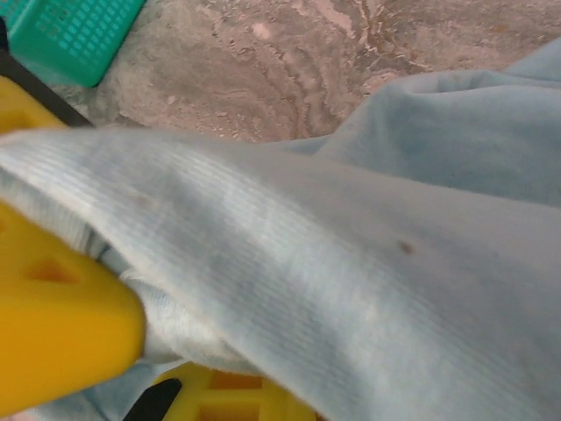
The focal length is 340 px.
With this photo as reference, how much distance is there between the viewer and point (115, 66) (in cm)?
44.4

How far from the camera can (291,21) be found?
300 mm

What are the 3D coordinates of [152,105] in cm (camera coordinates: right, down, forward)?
(-13.9, -11.3, 36.6)

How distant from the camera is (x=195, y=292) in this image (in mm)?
46

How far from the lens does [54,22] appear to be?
0.375 meters

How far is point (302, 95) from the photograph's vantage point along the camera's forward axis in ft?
0.863

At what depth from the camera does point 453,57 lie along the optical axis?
0.692 feet

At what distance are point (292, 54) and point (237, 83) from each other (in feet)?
0.185

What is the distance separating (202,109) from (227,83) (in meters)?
0.033

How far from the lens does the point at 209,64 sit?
0.339m

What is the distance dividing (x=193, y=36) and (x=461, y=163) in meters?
0.325

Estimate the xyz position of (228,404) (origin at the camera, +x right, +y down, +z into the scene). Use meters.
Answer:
(-0.009, 0.034, 0.059)

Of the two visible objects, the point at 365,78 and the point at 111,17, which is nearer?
the point at 365,78

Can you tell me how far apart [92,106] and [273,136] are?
305mm

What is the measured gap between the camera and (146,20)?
446mm

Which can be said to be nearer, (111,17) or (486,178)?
(486,178)

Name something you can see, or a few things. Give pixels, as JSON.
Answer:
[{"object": "t-shirt", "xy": [350, 290]}]

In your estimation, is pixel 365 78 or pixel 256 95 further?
pixel 256 95
